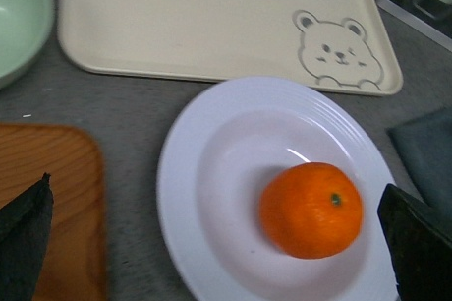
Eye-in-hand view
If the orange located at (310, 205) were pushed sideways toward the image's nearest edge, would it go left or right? right
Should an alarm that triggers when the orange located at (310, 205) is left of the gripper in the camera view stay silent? yes
